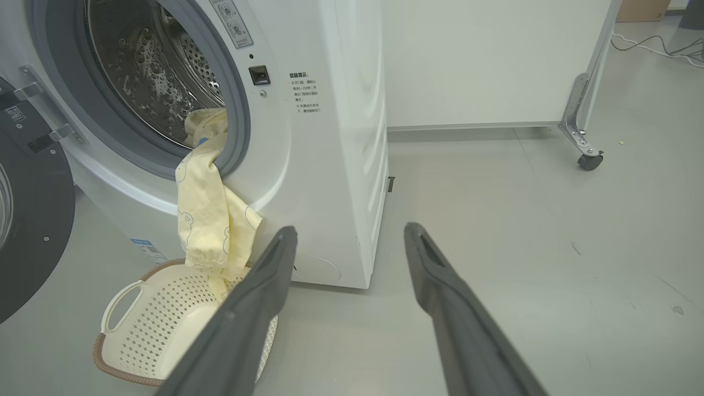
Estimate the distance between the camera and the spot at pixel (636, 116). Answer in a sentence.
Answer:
In this image, the depth of the spot at pixel (636, 116) is roughly 98 cm.
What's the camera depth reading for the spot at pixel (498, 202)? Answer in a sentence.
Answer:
Relative to the camera, the spot at pixel (498, 202) sits at a depth of 76 cm.
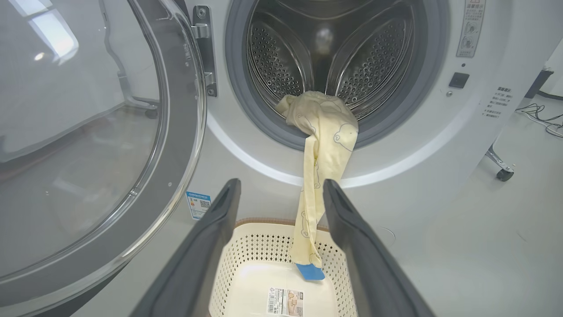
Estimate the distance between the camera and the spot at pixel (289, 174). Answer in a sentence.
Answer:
In this image, the depth of the spot at pixel (289, 174) is roughly 47 cm.
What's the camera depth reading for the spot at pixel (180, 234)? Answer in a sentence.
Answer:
Relative to the camera, the spot at pixel (180, 234) sits at a depth of 59 cm.
